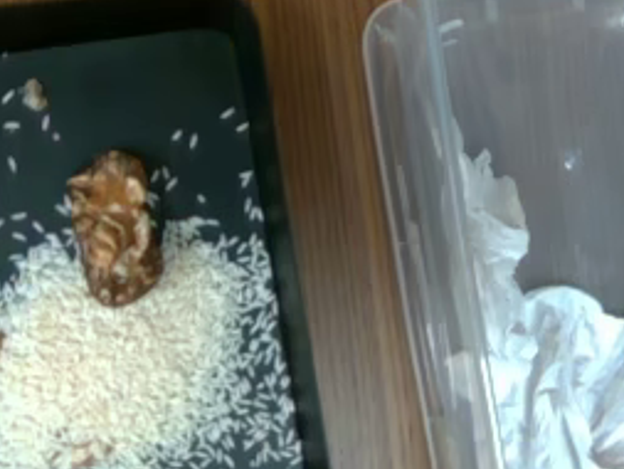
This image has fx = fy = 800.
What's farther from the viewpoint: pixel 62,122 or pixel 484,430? Pixel 62,122.
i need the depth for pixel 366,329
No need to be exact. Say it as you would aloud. Thirty-nine centimetres.
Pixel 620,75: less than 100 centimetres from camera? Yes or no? Yes.
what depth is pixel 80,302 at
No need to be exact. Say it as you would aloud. Thirty-seven centimetres.
